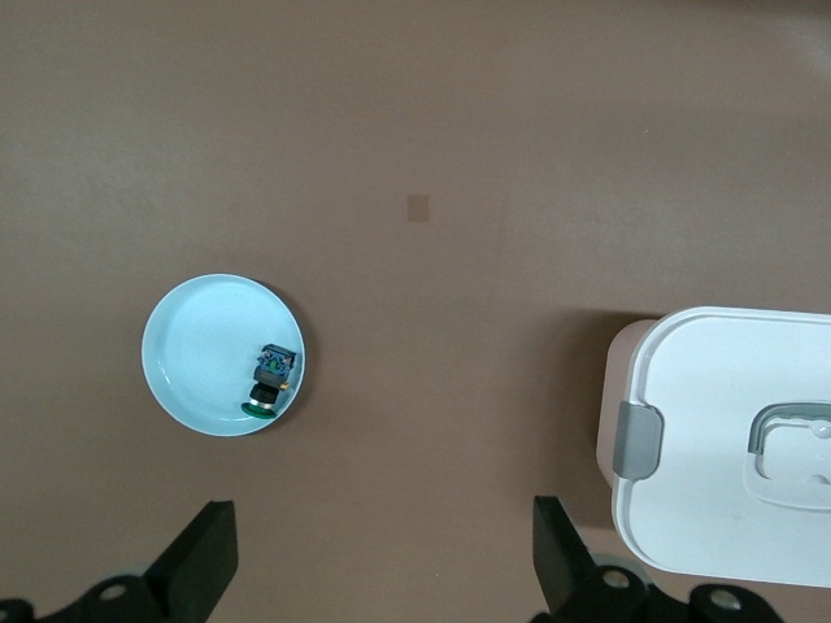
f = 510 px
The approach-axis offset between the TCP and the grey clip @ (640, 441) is 260 mm.
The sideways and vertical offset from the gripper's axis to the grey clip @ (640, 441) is 199 mm to the right and 68 mm down.
